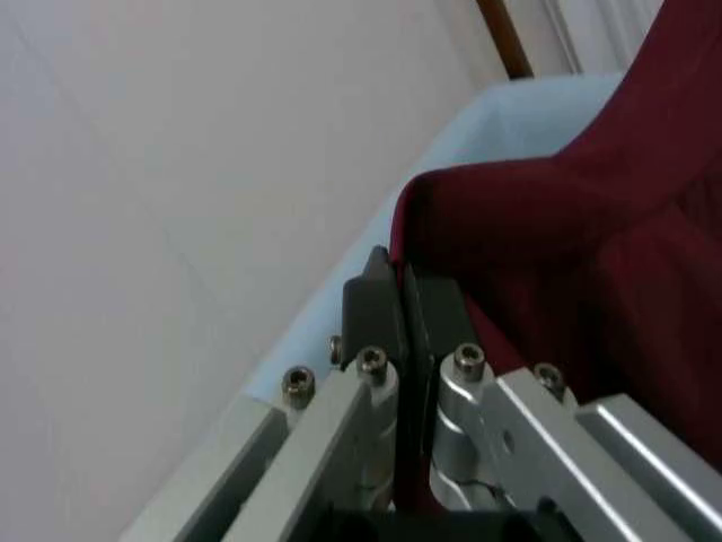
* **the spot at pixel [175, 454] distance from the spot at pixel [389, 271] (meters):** 0.596
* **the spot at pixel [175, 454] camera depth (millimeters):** 591
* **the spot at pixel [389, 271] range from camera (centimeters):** 13.2
